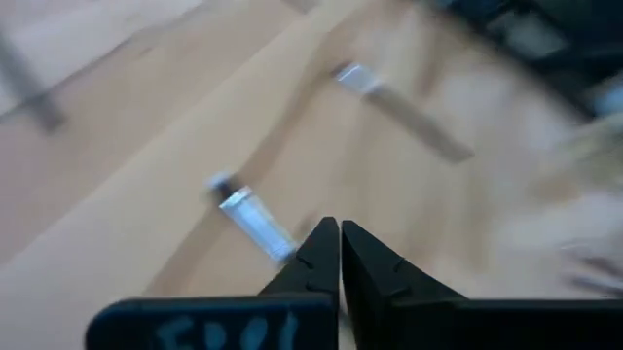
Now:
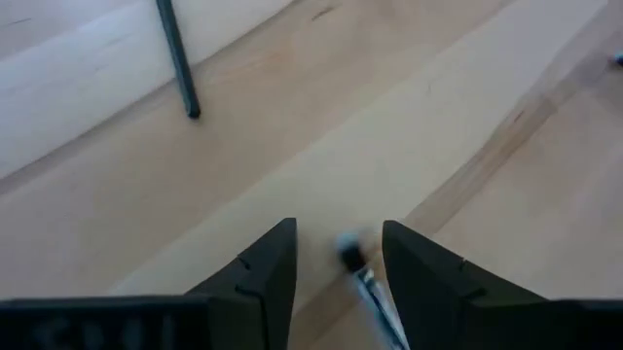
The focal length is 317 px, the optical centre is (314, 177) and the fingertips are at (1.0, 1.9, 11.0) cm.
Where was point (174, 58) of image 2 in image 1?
[16, 91]
